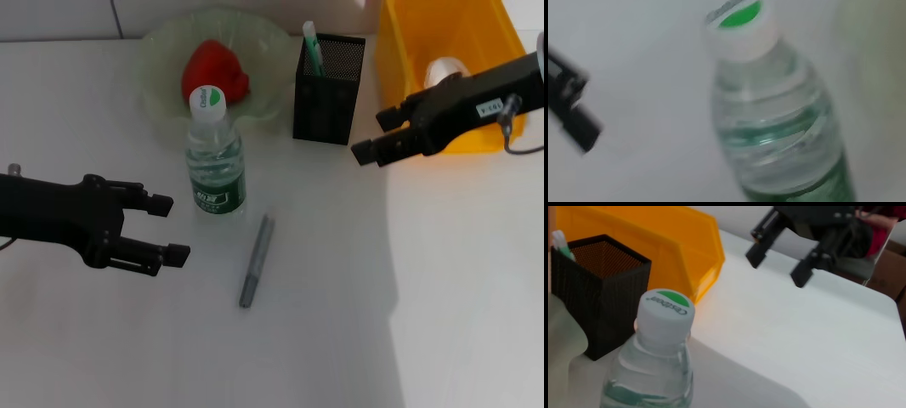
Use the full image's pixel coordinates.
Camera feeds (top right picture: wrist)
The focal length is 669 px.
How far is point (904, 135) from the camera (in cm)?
42.8
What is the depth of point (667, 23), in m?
0.565
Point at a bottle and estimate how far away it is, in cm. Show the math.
Pixel: (781, 147)
Endpoints: (720, 145), (830, 97)
Size in pixels = √((830 - 720)² + (145 - 97)²) = 120 px
Actual size ≈ 5.7 cm
Depth = focal length × actual size / size in pixels = 669 × 5.7 / 120 = 31.8 cm
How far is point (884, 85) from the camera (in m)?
0.414
